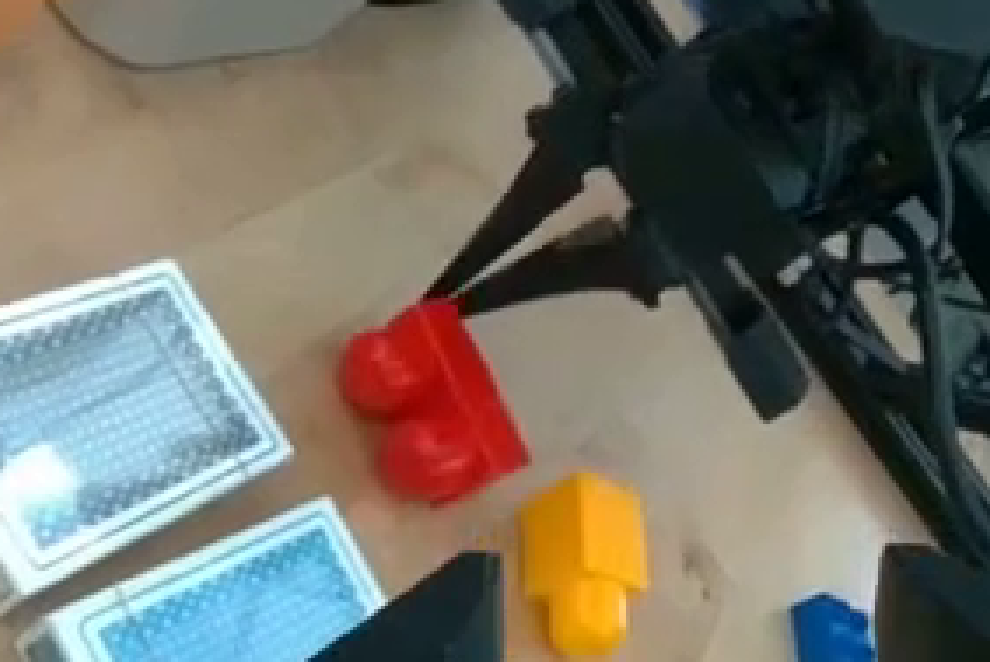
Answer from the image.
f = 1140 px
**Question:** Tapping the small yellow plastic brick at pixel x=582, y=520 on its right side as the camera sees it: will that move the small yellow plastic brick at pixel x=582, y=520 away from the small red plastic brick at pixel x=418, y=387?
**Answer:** no

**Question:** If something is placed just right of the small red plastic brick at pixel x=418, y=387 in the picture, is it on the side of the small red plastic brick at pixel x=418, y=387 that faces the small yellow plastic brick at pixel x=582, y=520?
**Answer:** yes

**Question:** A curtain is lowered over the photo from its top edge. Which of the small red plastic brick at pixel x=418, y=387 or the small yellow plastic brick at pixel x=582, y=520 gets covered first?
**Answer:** the small red plastic brick

